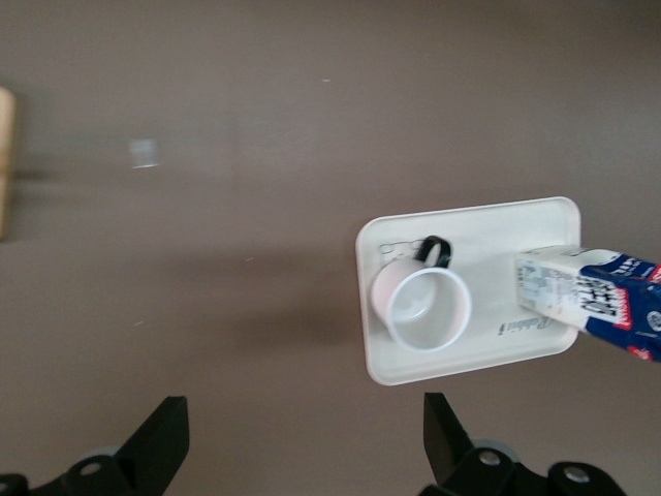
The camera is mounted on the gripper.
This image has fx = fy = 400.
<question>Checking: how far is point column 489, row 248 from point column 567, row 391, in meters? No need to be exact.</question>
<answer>about 0.26 meters</answer>
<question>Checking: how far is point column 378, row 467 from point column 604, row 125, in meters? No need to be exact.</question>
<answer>about 0.55 meters</answer>
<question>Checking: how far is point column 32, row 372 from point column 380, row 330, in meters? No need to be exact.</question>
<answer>about 0.41 meters</answer>
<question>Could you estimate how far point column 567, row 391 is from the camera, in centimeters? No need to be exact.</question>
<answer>about 58 centimeters</answer>
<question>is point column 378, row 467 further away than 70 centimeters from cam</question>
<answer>nope</answer>
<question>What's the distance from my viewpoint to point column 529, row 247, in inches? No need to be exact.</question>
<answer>about 21 inches</answer>
